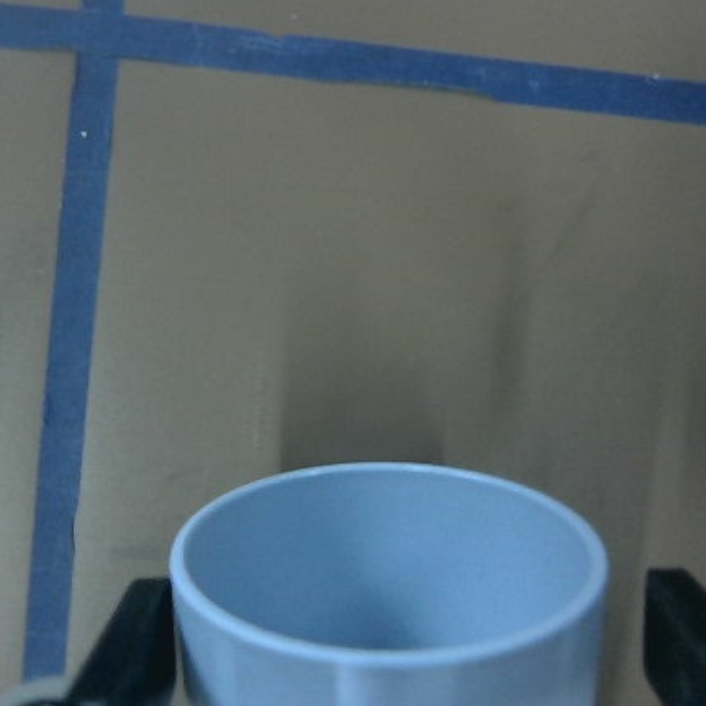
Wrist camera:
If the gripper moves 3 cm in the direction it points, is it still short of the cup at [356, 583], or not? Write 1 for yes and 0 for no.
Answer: 0
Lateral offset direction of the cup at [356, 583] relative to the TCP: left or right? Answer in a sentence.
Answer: Relative to the end effector, the cup at [356, 583] falls on the left.
